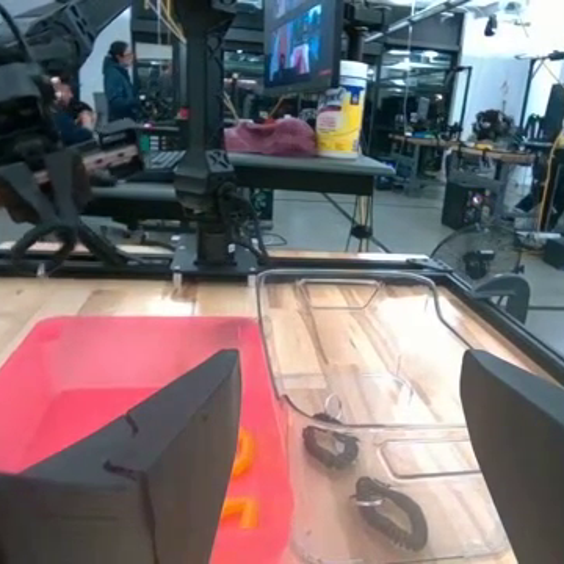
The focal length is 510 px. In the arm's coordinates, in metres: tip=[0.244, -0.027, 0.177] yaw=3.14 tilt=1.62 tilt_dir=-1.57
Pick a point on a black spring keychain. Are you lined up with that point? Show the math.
Black spring keychain: at (372, 494)
Going straight down, the gripper lands: below the image
Gap right in the image ≈ 0.053 m
Gap up in the image ≈ 0.197 m
Image right, in the arm's axes = (cos(yaw), sin(yaw)) = (cos(3.14), sin(3.14)) = (-1.000, 0.002)
Image up, in the arm's axes = (-sin(yaw), cos(yaw)) = (-0.002, -1.000)
Move = gap right · image right + gap up · image up = 0.053 · (-1.000, 0.002) + 0.197 · (-0.002, -1.000) = (-0.053, -0.197) m
New position = tip + move = (0.244, -0.027) + (-0.053, -0.197) = (0.191, -0.224) m
Length of the move = √((-0.053)² + (-0.197)²) = 0.204 m
Lined up (within 0.02 m)? 0.204 ≥ 0.02, so no
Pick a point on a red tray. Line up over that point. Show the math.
Red tray: at (90, 362)
Going straight down, the gripper lands: below the image
Gap right in the image ≈ -0.187 m
Gap up in the image ≈ 0.302 m
Image right, in the arm's axes = (cos(yaw), sin(yaw)) = (cos(3.14), sin(3.14)) = (-1.000, 0.002)
Image up, in the arm's axes = (-sin(yaw), cos(yaw)) = (-0.002, -1.000)
Move = gap right · image right + gap up · image up = -0.187 · (-1.000, 0.002) + 0.302 · (-0.002, -1.000) = (0.186, -0.302) m
New position = tip + move = (0.244, -0.027) + (0.186, -0.302) = (0.430, -0.329) m
Length of the move = √(0.186² + (-0.302)²) = 0.355 m
Lined up to begin with (within 0.02 m)? 0.355 ≥ 0.02, so no
